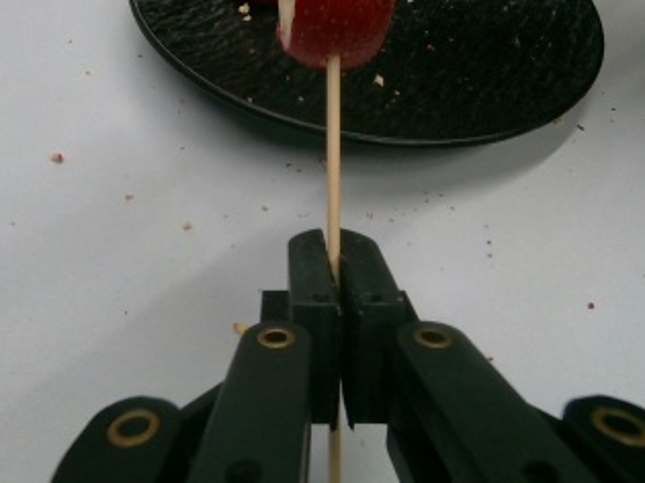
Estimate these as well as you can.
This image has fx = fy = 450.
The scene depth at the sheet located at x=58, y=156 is 6.0 inches.
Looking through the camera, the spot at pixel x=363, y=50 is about 3.8 inches away.
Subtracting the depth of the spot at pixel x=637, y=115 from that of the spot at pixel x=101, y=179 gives -2.4 inches.
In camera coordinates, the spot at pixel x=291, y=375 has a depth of 2.5 inches.
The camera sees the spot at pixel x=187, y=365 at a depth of 4.8 inches.
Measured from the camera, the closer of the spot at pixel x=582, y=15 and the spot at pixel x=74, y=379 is the spot at pixel x=74, y=379.
